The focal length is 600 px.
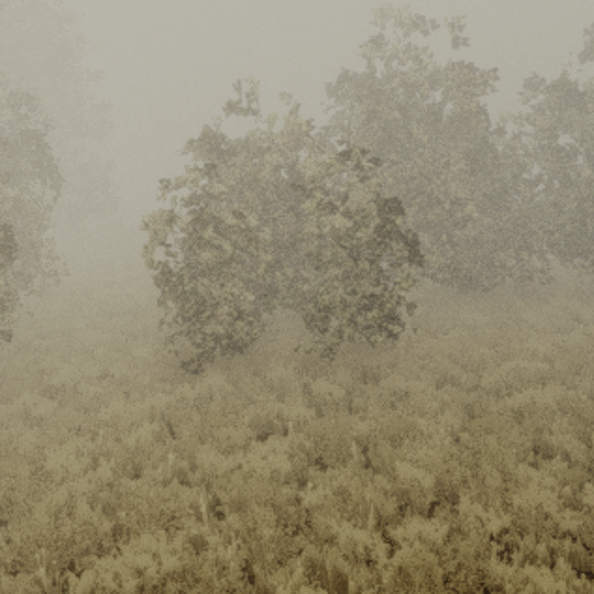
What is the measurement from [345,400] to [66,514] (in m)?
5.10

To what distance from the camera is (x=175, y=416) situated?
30.3 feet

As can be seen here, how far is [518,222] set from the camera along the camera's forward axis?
17362 millimetres

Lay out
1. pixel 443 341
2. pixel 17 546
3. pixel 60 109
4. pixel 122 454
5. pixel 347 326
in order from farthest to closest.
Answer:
pixel 60 109
pixel 443 341
pixel 347 326
pixel 122 454
pixel 17 546

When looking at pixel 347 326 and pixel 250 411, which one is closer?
pixel 250 411

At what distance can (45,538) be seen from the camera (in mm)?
5917

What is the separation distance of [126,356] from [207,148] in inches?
189

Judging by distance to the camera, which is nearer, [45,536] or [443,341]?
[45,536]

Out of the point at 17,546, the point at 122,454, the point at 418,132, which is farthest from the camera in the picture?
the point at 418,132

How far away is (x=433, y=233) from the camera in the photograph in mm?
15598

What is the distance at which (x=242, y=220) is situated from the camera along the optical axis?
10.5 m

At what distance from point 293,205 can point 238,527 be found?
27.3ft

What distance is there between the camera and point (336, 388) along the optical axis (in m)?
9.85

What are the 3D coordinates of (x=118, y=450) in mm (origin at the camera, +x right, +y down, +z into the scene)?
(-2374, 2006, 7838)

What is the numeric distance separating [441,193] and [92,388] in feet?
31.4

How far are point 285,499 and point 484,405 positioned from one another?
4150 mm

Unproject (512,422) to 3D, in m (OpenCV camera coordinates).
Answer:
(3.03, 1.77, 9.65)

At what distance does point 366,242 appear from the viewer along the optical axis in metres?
9.96

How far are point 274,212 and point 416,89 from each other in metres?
4.47

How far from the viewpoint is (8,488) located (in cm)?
706

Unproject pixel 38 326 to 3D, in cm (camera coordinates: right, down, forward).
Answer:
(-674, 78, 1483)

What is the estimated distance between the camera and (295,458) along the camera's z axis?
8339mm

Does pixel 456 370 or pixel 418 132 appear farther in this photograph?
pixel 418 132
